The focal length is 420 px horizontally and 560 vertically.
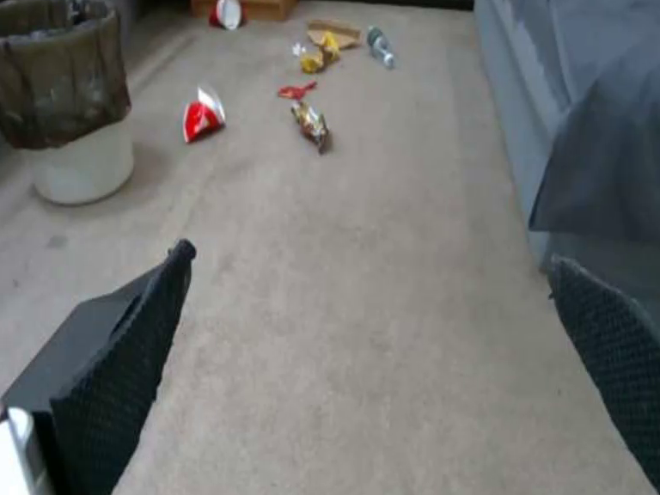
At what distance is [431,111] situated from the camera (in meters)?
1.190

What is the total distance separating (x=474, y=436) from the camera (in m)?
0.526

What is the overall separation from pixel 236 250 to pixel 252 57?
33.05 inches

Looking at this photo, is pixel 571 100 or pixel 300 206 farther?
pixel 300 206

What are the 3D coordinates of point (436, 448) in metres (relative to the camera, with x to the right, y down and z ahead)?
(0.135, 0.190, 0.516)

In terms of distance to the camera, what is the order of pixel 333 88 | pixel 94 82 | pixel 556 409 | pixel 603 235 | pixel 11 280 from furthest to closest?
1. pixel 333 88
2. pixel 94 82
3. pixel 11 280
4. pixel 603 235
5. pixel 556 409

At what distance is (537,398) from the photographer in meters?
0.563

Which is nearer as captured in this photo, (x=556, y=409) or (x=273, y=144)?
(x=556, y=409)

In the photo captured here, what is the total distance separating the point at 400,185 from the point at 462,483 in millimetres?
549

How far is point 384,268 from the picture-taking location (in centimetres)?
74.8

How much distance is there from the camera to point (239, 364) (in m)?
0.608

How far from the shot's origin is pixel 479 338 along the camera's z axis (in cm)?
63.7

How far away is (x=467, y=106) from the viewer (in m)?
1.220

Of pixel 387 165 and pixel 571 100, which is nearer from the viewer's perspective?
pixel 571 100

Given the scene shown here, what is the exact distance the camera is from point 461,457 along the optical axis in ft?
1.662

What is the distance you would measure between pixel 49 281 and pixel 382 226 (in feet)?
1.973

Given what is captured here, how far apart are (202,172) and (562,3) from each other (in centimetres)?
76.4

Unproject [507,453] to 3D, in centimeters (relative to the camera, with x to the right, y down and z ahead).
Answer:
(22.4, 19.4, 50.9)

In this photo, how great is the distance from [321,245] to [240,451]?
0.351 meters

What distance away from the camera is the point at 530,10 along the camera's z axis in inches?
33.00

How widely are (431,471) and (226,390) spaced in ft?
0.934

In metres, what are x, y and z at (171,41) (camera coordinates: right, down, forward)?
(-0.569, -0.555, 1.544)

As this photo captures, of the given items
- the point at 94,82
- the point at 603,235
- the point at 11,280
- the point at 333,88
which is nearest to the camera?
the point at 603,235
